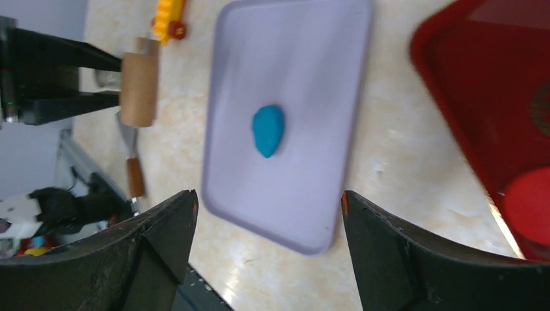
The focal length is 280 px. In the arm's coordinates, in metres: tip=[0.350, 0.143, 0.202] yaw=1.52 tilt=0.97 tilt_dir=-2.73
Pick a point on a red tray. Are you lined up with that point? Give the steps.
Red tray: at (480, 45)
Where the gripper would land if lowered vertically: (364, 171)
Offset right in the image ~ 0.101 m
Offset up in the image ~ 0.115 m
Image right, in the arm's axes = (cos(yaw), sin(yaw)) = (cos(1.52), sin(1.52)) = (0.051, 0.999)
Image up, in the arm's axes = (-sin(yaw), cos(yaw)) = (-0.999, 0.051)
Move = offset right * image right + offset up * image up = 0.101 * (0.051, 0.999) + 0.115 * (-0.999, 0.051) = (-0.110, 0.107) m
Goal = tip + move = (0.350, 0.143) + (-0.110, 0.107) = (0.240, 0.250) m
Length of the move = sqrt((-0.110)**2 + 0.107**2) = 0.153 m
Lined up (within 0.02 m)? 0.153 >= 0.02, so no
